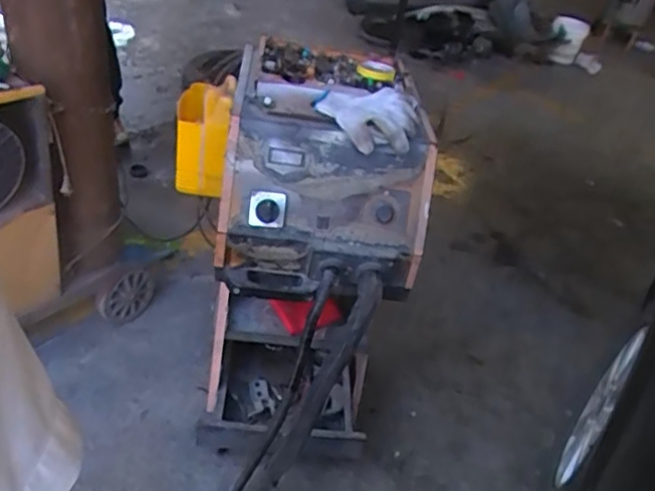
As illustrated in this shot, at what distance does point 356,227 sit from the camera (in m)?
1.07

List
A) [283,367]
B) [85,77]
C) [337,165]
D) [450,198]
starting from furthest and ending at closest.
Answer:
[450,198] → [283,367] → [85,77] → [337,165]

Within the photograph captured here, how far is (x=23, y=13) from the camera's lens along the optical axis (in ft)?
4.19

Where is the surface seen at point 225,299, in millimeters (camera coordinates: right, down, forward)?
(-227, 120, 1338)

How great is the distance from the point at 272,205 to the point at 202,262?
1002 mm

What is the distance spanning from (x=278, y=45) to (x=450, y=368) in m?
1.04

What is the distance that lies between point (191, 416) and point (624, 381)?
1.05m

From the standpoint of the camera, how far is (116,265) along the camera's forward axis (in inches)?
64.49

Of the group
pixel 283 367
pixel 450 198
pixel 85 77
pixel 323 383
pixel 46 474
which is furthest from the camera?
pixel 450 198

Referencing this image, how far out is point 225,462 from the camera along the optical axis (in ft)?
4.71

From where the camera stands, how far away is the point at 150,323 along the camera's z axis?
1.75m

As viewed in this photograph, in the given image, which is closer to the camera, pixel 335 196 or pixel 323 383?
pixel 335 196

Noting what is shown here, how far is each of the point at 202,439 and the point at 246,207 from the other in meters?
0.66

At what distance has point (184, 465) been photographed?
145.0 centimetres

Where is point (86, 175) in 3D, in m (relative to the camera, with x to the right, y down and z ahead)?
(-0.610, -0.177, 1.524)

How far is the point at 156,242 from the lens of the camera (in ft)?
6.45

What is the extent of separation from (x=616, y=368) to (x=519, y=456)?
333mm

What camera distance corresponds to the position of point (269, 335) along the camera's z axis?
1.28 metres

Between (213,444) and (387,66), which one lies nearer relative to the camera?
(387,66)

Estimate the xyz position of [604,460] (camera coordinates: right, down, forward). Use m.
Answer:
(0.614, 0.476, 1.334)

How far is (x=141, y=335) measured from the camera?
1717 mm

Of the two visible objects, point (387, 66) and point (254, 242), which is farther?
point (387, 66)

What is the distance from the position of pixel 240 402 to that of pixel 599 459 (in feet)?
2.76
